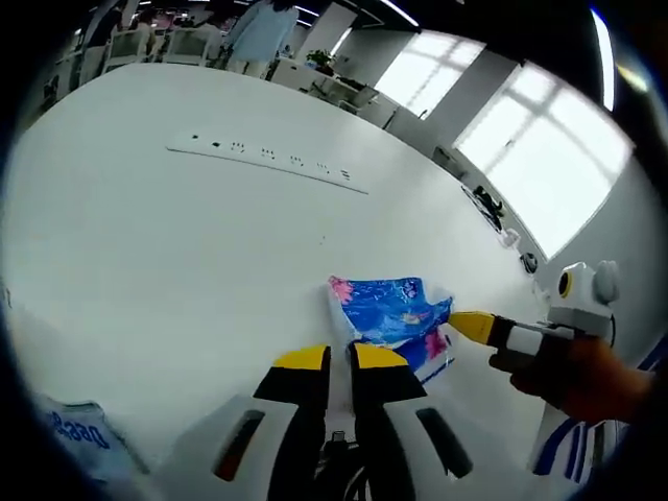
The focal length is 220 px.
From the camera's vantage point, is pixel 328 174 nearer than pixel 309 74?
Yes

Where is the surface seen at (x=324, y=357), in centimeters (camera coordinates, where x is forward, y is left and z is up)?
(9.5, 0.8, -5.2)

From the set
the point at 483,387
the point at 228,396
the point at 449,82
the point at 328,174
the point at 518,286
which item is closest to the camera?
the point at 228,396

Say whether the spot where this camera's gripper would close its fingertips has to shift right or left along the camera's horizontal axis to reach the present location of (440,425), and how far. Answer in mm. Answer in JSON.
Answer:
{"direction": "right", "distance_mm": 33}

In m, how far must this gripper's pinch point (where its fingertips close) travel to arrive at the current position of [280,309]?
0.048

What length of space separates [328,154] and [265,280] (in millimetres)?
280

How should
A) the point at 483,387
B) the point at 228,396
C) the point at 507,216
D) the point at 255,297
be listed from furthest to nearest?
the point at 507,216 → the point at 483,387 → the point at 255,297 → the point at 228,396

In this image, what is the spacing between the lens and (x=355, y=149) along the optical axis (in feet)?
1.511

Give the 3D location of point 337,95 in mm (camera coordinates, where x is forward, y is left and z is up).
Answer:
(2685, 43, 2252)

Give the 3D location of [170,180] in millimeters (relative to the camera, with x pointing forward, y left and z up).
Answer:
(157, 163, 65)

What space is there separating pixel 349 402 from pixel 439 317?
111 millimetres

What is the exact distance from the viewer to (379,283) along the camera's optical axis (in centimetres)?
20.0

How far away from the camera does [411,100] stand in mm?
2772

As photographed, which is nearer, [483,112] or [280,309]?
[280,309]

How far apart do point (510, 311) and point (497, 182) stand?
2.121 metres

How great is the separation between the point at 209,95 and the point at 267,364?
1.594ft

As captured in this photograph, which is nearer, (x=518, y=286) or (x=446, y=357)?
(x=446, y=357)

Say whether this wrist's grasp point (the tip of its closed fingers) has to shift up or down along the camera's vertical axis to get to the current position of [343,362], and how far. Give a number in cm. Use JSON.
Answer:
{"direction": "down", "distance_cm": 3.2}

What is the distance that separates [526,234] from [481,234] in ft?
5.190

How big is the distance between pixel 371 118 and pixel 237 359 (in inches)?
140.78

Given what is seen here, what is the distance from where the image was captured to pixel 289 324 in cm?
14.5

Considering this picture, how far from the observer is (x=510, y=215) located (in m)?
1.701

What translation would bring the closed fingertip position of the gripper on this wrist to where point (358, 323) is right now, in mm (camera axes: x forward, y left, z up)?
(18, -15, 0)

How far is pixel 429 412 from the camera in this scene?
0.052m

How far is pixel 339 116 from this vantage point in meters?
0.636

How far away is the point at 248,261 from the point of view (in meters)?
0.159

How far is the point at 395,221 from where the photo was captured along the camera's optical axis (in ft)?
1.074
